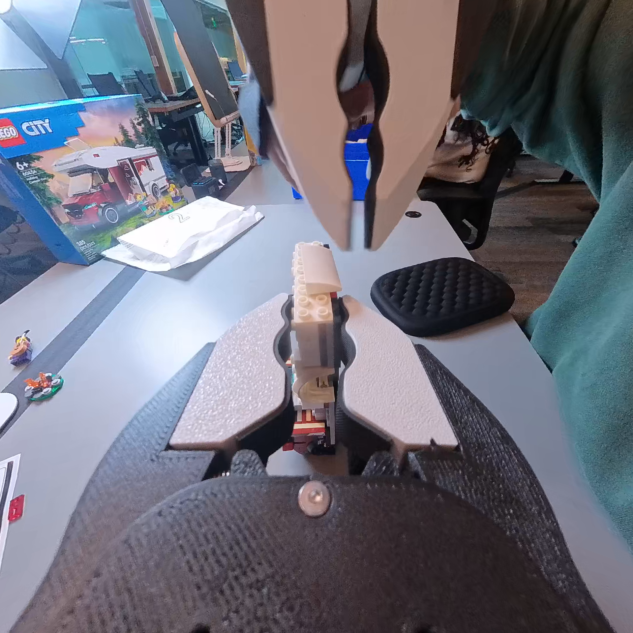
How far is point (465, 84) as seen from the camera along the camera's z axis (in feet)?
0.77

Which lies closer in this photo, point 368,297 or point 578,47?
point 578,47

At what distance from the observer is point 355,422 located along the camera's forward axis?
69 mm

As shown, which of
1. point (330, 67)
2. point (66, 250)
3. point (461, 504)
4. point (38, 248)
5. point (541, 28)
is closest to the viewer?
point (461, 504)

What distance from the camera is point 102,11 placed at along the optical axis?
3.56m

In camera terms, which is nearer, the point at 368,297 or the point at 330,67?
the point at 330,67

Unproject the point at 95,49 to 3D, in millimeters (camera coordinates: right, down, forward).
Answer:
(-3030, -3657, 3634)

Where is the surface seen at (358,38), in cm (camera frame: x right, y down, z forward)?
(1.8, -11.7, 11.2)

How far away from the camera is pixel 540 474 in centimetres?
21.9

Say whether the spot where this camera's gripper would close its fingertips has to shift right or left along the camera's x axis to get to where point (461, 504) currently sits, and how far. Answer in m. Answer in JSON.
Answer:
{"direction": "right", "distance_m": 0.027}

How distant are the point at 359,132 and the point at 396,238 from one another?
54.3 cm

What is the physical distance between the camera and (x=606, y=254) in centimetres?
22.7

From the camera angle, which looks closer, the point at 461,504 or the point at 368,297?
the point at 461,504

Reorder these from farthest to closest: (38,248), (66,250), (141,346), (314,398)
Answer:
1. (38,248)
2. (66,250)
3. (141,346)
4. (314,398)

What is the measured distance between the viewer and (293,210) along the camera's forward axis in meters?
0.63

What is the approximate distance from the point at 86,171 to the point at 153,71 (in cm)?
541.2

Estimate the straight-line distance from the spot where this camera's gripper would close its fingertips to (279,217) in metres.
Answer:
0.52

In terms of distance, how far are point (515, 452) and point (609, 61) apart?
12.64 inches

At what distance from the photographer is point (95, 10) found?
3521mm

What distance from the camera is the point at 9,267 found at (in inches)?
65.69

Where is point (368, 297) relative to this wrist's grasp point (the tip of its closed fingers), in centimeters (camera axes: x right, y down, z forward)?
(7.7, -1.9, 24.8)

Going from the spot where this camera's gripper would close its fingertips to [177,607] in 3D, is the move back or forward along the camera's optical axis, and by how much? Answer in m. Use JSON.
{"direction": "back", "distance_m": 0.106}

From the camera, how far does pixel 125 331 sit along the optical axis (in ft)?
1.19

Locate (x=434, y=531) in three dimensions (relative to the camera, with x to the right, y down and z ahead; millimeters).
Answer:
(20, 37, 46)

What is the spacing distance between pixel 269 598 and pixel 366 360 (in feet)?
0.20

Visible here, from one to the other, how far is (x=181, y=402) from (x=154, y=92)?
4948 mm

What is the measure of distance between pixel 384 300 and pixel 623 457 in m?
0.24
